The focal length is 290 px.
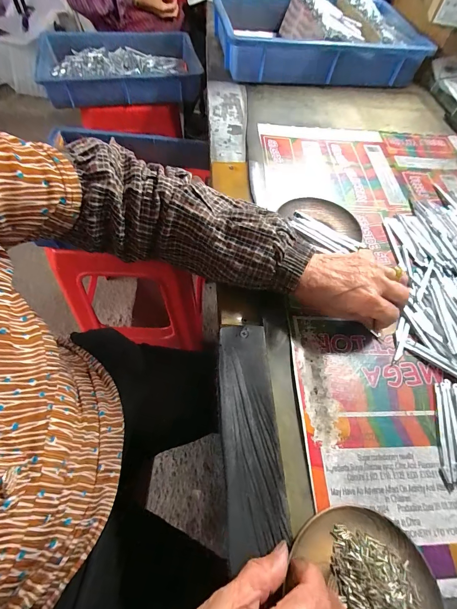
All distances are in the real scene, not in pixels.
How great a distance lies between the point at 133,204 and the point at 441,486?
0.388m

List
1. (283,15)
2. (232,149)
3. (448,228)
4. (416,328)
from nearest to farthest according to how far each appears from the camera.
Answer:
(416,328) < (448,228) < (232,149) < (283,15)

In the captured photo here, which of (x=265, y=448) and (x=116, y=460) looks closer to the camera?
(x=265, y=448)

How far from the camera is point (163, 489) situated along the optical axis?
781 mm

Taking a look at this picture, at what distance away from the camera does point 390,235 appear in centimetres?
41.4

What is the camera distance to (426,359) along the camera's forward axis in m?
0.319

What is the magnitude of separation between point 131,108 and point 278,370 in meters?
0.880

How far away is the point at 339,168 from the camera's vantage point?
48.3 cm

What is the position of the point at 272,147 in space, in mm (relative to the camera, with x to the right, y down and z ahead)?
(74, -265, 495)

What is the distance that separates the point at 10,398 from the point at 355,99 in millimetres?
755

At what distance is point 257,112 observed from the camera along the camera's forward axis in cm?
54.6

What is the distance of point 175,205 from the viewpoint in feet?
0.958

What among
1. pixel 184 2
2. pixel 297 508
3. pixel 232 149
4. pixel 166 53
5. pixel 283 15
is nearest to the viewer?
pixel 297 508

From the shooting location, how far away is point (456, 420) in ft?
0.937

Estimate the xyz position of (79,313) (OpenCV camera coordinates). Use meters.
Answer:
(-0.346, 0.021, 0.681)

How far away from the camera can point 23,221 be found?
24.1 centimetres

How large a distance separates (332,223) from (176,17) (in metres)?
1.150

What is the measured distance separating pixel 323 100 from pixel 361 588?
2.394ft

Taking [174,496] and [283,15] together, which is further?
[174,496]

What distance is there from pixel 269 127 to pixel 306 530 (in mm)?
577

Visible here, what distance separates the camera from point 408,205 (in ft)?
1.461

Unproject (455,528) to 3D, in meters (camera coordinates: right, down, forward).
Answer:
(0.190, 0.187, 0.244)

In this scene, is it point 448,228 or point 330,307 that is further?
point 448,228
